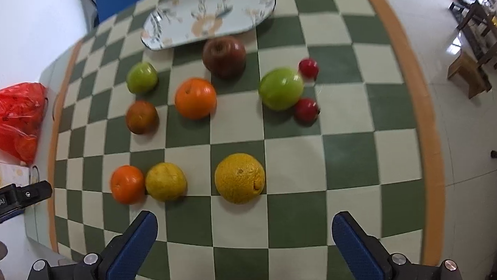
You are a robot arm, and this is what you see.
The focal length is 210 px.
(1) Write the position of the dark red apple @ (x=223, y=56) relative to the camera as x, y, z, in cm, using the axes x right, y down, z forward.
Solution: (-2.8, -13.4, 27.8)
